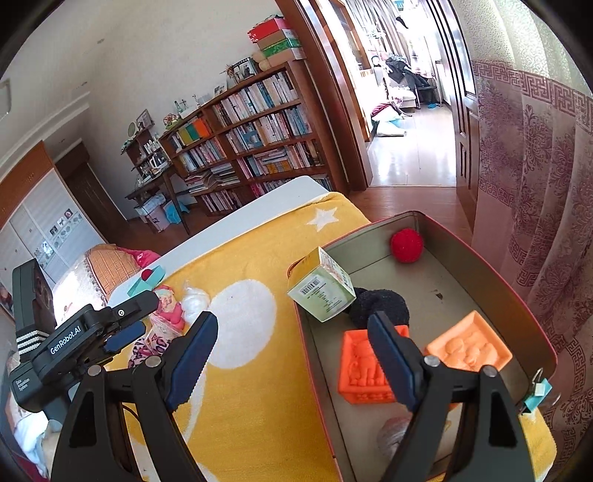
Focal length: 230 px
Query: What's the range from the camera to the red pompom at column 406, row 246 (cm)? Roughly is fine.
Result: 24 cm
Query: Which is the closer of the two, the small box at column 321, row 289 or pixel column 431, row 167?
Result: The small box at column 321, row 289
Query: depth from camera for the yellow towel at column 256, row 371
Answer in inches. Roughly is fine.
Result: 9 in
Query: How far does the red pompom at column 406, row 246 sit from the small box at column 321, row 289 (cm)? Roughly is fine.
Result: 12 cm
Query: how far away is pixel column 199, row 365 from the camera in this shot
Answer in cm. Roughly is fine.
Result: 9 cm
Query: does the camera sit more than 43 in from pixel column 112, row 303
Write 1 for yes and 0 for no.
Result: 0
